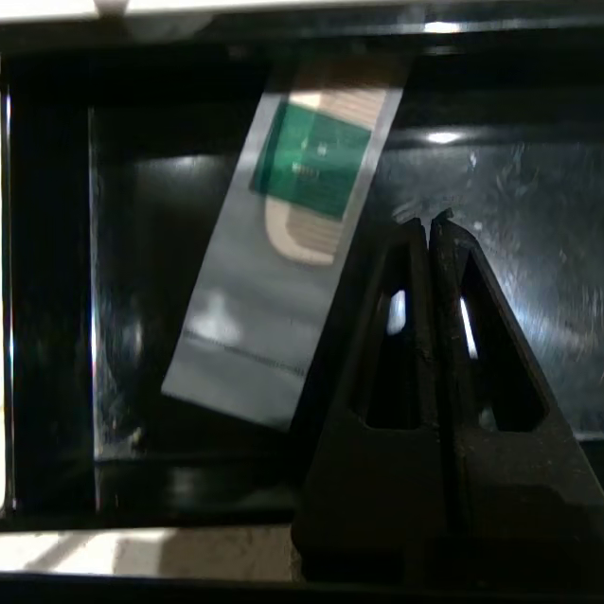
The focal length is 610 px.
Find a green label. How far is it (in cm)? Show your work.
Position in the image: (315, 159)
Endpoints: (265, 143), (357, 176)
Span in pixels = √((357 − 265)² + (176 − 143)²) = 98 px
Actual span ≈ 2.9 cm
Distance from the camera = focal length × actual span / span in pixels = 610 × 2.9 / 98 = 18.1 cm
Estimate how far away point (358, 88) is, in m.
0.178
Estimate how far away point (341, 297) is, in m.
0.187
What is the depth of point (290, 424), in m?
0.186
